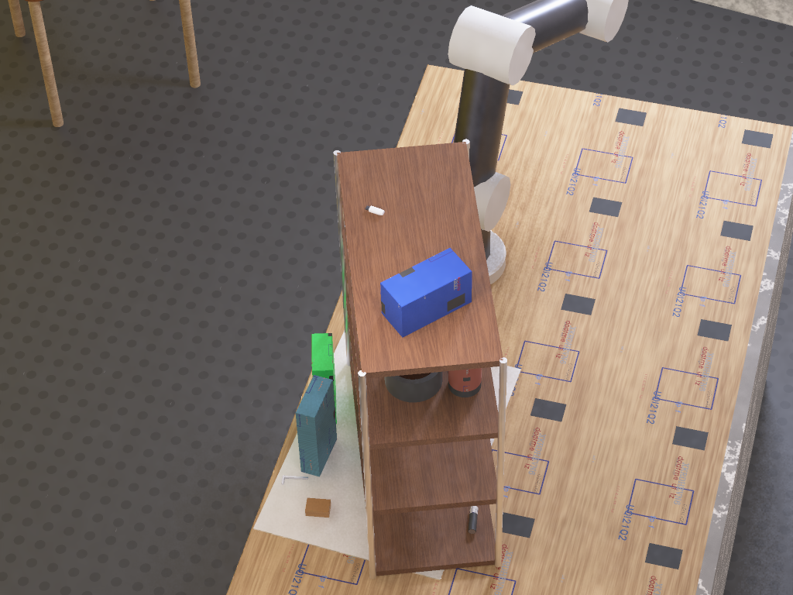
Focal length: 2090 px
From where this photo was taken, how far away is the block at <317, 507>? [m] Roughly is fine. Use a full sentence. The distance between the lens and the block at <317, 507> is 3.7 m.
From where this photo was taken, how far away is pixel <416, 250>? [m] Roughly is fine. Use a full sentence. The distance between the lens and pixel <416, 250> is 3.3 m.
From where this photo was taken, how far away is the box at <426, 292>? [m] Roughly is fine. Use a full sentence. The distance between the lens and the box at <426, 292> is 3.2 m.
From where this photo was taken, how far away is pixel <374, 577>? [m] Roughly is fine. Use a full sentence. The distance between the lens and pixel <374, 577> is 3.6 m.
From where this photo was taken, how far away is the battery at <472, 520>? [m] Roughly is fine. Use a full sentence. The distance between the lens and the battery at <472, 520> is 3.6 m.
